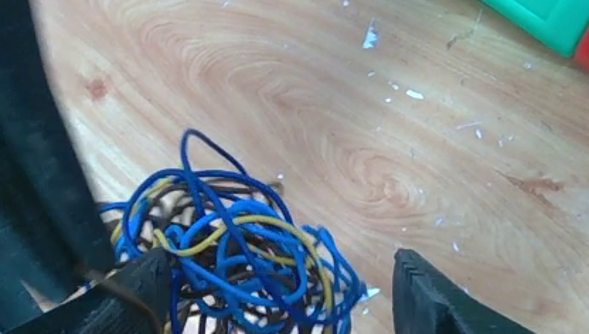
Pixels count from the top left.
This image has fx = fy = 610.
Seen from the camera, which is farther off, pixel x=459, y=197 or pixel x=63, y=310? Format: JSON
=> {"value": "pixel x=459, y=197"}
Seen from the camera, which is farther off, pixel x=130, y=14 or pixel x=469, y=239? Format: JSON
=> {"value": "pixel x=130, y=14"}
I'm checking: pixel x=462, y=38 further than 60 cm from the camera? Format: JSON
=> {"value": false}
